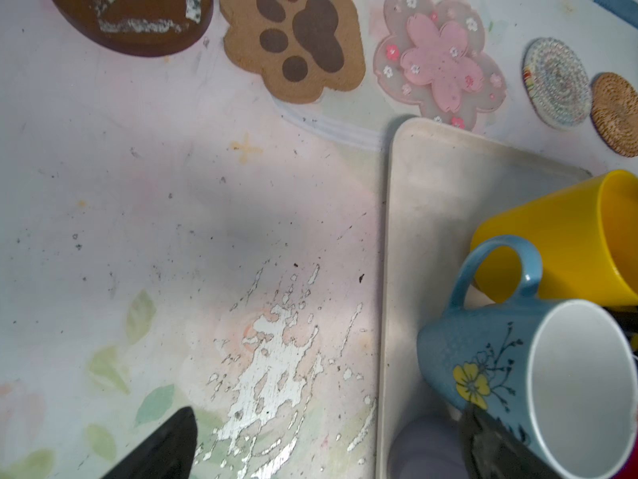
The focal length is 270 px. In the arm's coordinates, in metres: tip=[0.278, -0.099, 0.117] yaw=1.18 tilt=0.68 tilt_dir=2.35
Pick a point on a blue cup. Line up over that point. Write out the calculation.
Blue cup: pixel (489, 343)
Where the gripper would land: (279, 357)
Gap right in the picture ~ 0.103 m
Gap up in the picture ~ 0.015 m
Picture right, in the arm's axes = (cos(yaw), sin(yaw)) = (cos(1.18), sin(1.18)) = (0.381, 0.925)
Picture up, in the arm's axes = (-sin(yaw), cos(yaw)) = (-0.925, 0.381)
Move = gap right * picture right + gap up * picture up = 0.103 * (0.381, 0.925) + 0.015 * (-0.925, 0.381) = (0.025, 0.101) m
Target = tip + move = (0.278, -0.099) + (0.025, 0.101) = (0.303, 0.002) m
Distance to move = sqrt(0.025**2 + 0.101**2) = 0.104 m
Lined up before the move (within 0.02 m)? 0.104 >= 0.02, so no
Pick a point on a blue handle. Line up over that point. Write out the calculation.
Blue handle: pixel (529, 255)
Where the gripper would land: (279, 357)
Gap right in the picture ~ 0.131 m
Gap up in the picture ~ 0.062 m
Picture right, in the arm's axes = (cos(yaw), sin(yaw)) = (cos(1.18), sin(1.18)) = (0.381, 0.925)
Picture up, in the arm's axes = (-sin(yaw), cos(yaw)) = (-0.925, 0.381)
Move = gap right * picture right + gap up * picture up = 0.131 * (0.381, 0.925) + 0.062 * (-0.925, 0.381) = (-0.007, 0.145) m
Target = tip + move = (0.278, -0.099) + (-0.007, 0.145) = (0.271, 0.046) m
Distance to move = sqrt((-0.007)**2 + 0.145**2) = 0.145 m
Lined up before the move (within 0.02 m)? 0.145 >= 0.02, so no
